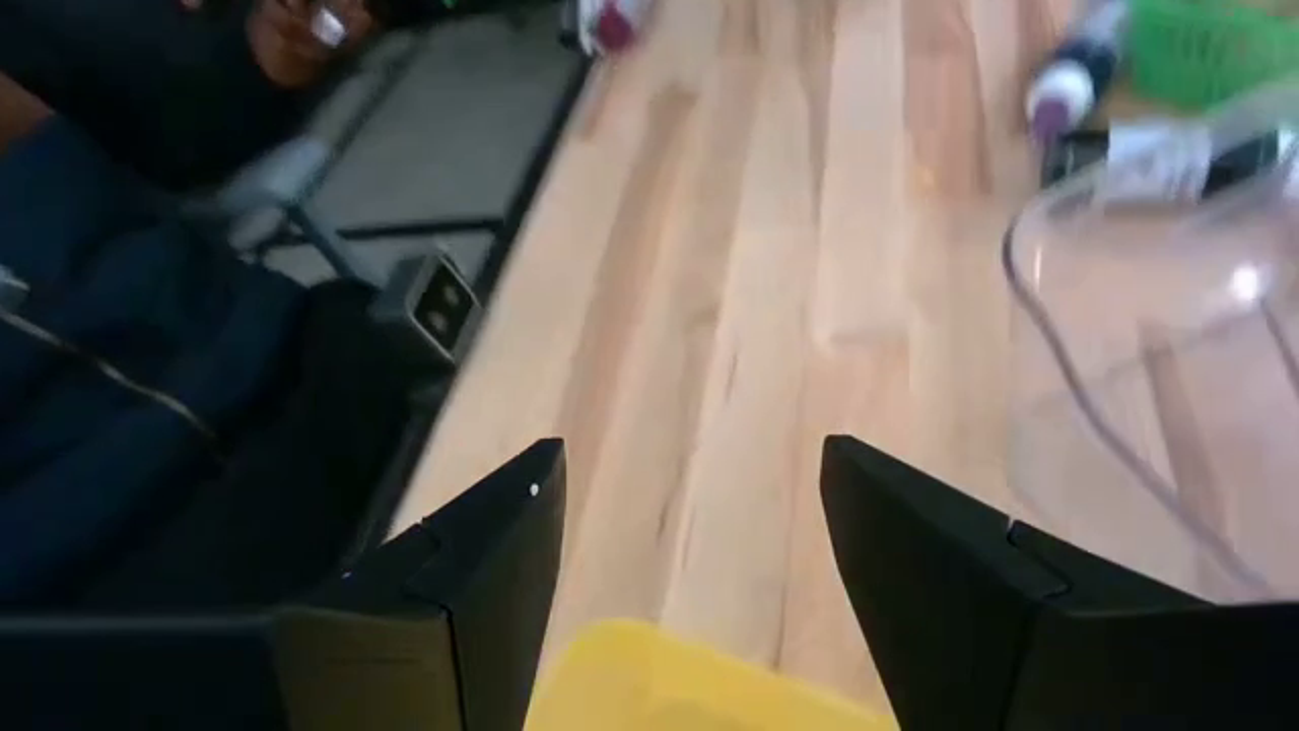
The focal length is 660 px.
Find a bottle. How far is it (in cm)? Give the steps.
Position in the image: (1076, 80)
Edge pixels: (1055, 50), (1107, 90)
Apparent size = √((1107 - 1055)² + (90 - 50)²) = 66 px
Real size ≈ 3.3 cm
Depth = focal length · real size / apparent size = 660 · 3.3 / 66 = 33.0 cm
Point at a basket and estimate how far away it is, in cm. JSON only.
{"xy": [1210, 47], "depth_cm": 30.7}
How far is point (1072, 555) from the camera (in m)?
0.066
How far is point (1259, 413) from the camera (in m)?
0.238
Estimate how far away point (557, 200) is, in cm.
44.2
